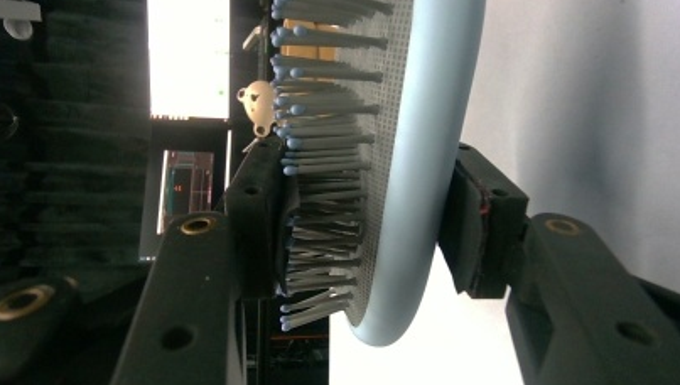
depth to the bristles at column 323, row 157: 9.8 centimeters
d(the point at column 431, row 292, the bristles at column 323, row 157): 13.3 centimeters
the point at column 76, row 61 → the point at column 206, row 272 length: 264.0 centimeters
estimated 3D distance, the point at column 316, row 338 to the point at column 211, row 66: 139.2 centimeters
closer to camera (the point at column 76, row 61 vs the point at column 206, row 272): the point at column 206, row 272
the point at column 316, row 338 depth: 184.4 centimeters
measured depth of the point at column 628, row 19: 9.7 centimeters
